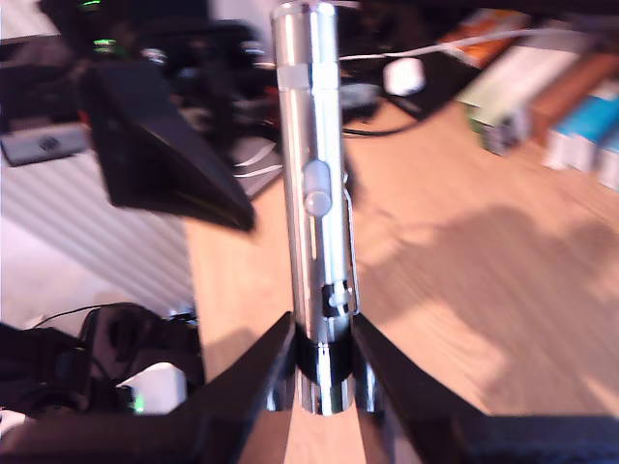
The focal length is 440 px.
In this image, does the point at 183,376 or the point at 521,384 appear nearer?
the point at 521,384

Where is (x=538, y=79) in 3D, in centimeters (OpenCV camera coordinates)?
(24.7, -16.9, 49.0)

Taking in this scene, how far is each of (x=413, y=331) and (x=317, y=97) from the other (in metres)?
0.372

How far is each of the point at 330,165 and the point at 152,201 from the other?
3.91 inches

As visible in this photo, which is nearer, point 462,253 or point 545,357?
point 545,357

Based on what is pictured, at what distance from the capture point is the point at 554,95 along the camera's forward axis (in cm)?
46.4

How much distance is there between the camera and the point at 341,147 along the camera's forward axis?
11.3cm

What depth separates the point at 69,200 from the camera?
1.184 meters

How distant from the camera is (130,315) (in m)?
1.368

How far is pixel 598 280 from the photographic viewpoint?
39.4 cm

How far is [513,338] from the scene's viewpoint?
1.299 ft

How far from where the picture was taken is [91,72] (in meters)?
0.159

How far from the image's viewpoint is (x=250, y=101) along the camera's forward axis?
0.212 metres

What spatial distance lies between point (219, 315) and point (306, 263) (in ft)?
1.556

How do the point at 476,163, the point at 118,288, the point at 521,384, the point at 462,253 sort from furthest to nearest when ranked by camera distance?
the point at 118,288, the point at 476,163, the point at 462,253, the point at 521,384

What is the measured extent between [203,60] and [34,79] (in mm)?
102

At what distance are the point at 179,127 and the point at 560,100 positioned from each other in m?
0.435

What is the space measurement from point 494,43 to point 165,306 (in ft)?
4.488

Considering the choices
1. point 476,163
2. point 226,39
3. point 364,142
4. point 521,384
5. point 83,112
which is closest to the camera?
point 83,112

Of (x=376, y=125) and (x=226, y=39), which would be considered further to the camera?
(x=376, y=125)

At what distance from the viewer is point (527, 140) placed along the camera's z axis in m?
0.514

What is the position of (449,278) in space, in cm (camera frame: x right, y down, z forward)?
(13.9, 4.9, 45.6)

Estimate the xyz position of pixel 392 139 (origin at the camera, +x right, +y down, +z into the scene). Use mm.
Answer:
(107, -129, 614)
